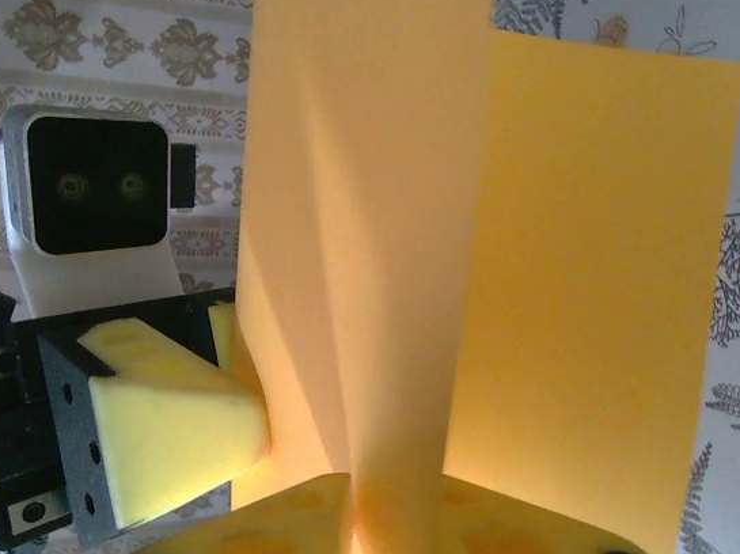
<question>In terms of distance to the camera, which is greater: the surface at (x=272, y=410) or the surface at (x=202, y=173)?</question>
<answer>The surface at (x=202, y=173)</answer>
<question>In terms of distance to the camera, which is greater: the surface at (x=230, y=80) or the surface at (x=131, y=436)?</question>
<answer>The surface at (x=230, y=80)</answer>
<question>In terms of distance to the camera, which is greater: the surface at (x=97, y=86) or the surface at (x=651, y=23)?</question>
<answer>The surface at (x=97, y=86)</answer>
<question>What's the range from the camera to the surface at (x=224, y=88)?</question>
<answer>60.1 cm</answer>
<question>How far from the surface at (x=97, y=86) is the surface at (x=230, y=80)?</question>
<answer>13.8 cm</answer>
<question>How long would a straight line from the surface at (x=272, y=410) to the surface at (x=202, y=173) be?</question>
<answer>54.5 cm</answer>
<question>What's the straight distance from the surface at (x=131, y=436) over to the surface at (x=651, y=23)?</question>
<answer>22.1 cm</answer>
